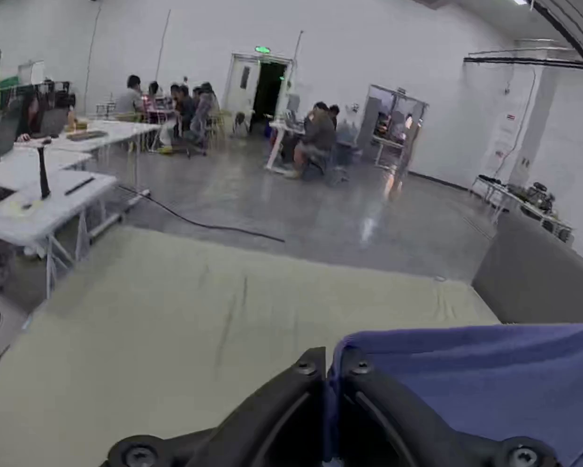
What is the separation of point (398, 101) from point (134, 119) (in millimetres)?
6127

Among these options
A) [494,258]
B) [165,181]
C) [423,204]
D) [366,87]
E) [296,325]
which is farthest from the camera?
[366,87]

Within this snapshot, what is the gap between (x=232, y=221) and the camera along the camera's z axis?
253.7cm

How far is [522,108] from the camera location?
4.934 m

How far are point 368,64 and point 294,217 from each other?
16.975 feet

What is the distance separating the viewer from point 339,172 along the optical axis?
5.214 m

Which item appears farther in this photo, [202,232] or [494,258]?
[202,232]

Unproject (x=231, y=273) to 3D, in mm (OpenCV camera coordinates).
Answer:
(-253, 165, 1092)

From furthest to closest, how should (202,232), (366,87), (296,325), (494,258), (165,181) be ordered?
(366,87)
(165,181)
(202,232)
(494,258)
(296,325)

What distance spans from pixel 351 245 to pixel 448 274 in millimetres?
1082

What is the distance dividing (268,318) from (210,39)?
7.056 meters

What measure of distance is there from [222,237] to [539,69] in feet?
28.228

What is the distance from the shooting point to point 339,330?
0.909 m

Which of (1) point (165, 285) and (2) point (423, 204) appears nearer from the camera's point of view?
(1) point (165, 285)

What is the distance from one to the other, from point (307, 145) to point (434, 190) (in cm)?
394.8

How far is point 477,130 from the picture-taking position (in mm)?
6110

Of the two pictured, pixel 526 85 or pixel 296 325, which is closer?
pixel 296 325

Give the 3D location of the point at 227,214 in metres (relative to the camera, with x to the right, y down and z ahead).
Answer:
(-0.645, -0.190, 2.664)

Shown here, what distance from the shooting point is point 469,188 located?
22.754ft

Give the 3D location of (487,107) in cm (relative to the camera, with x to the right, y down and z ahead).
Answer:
(553.6, -372.9, 574.9)

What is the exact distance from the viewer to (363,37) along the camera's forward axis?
528.4cm

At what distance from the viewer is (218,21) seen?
513.8 centimetres

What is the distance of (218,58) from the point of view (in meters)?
5.616
